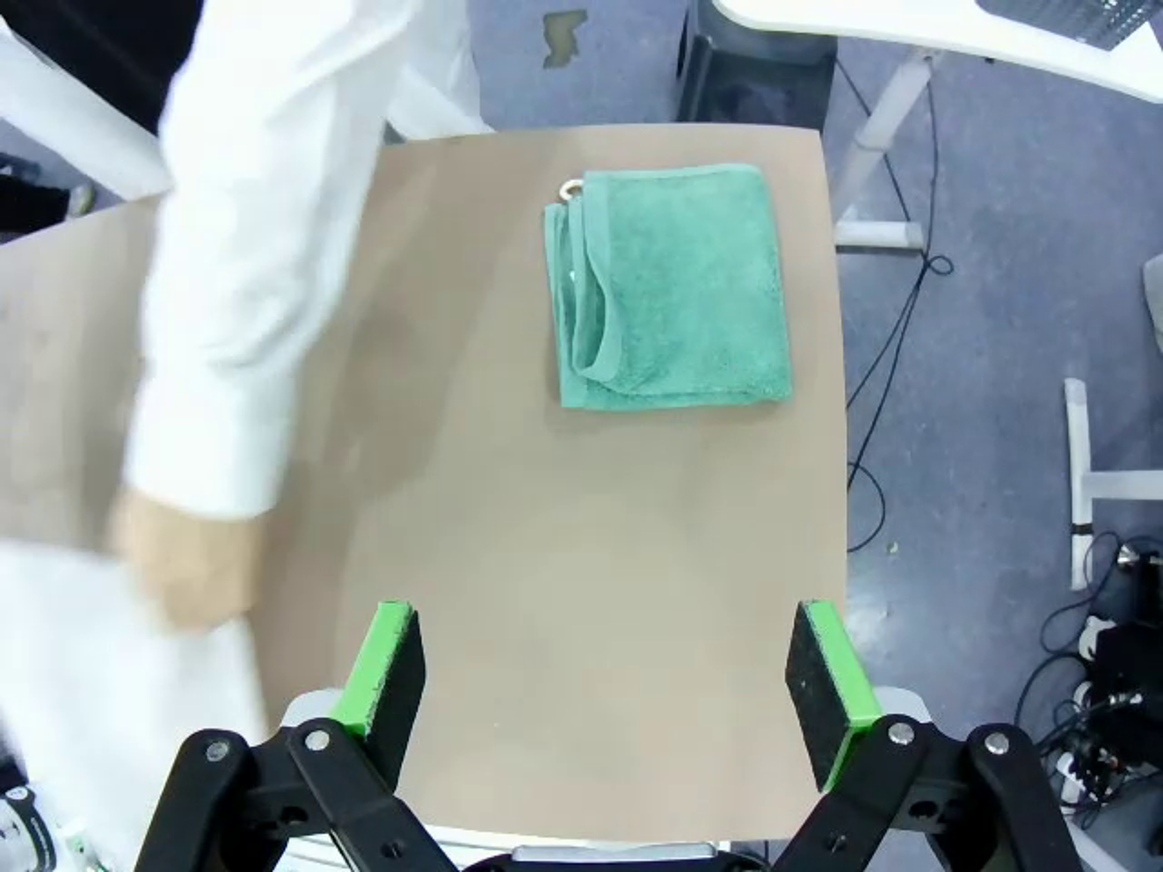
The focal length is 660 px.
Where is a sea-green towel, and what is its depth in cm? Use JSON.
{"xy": [660, 255], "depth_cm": 47.7}
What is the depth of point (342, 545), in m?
0.518
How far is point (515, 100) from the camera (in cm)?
146.3
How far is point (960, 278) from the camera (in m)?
1.332
